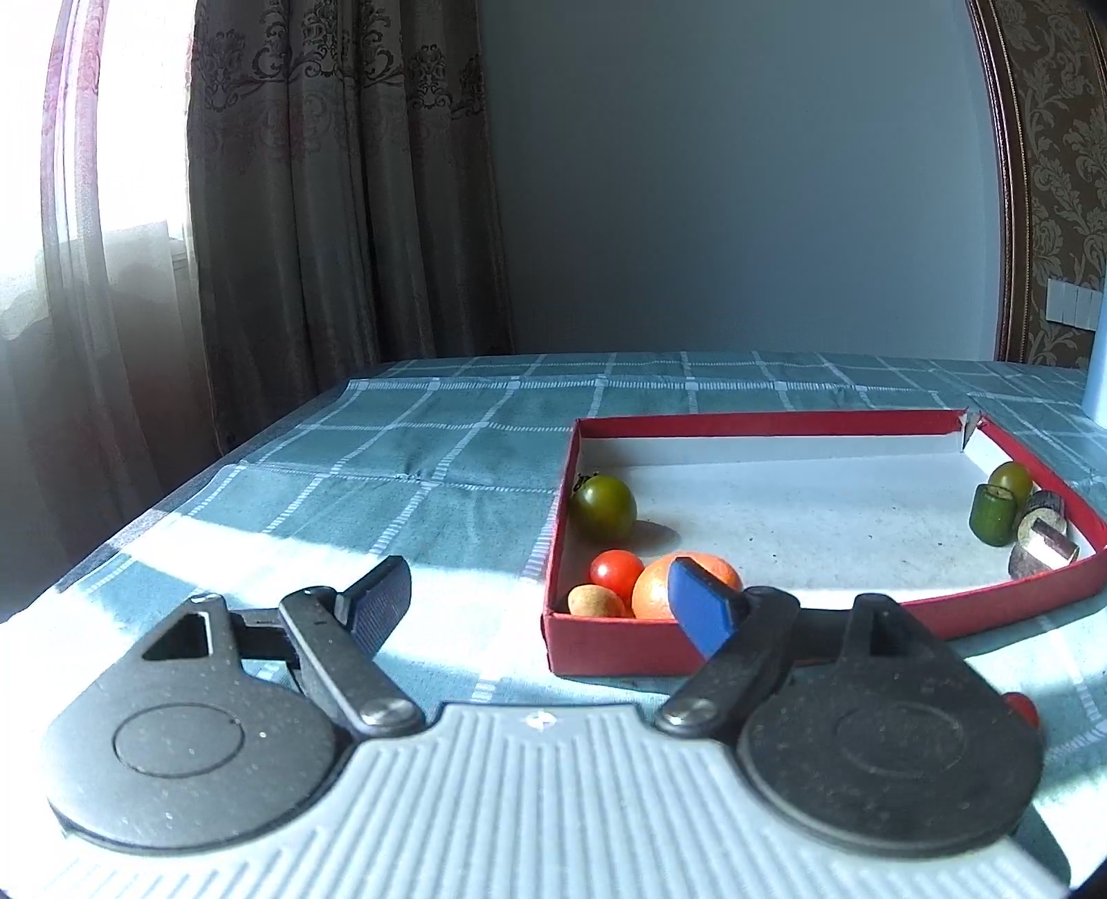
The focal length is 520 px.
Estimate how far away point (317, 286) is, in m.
0.779
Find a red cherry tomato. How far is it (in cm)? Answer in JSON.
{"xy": [615, 570], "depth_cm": 20.8}
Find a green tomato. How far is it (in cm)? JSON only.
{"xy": [604, 507], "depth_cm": 25.0}
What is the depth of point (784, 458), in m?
0.323
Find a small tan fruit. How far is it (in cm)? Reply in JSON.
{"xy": [596, 600], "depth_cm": 18.5}
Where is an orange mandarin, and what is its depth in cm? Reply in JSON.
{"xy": [653, 594], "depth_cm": 18.3}
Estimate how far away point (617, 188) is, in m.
1.116
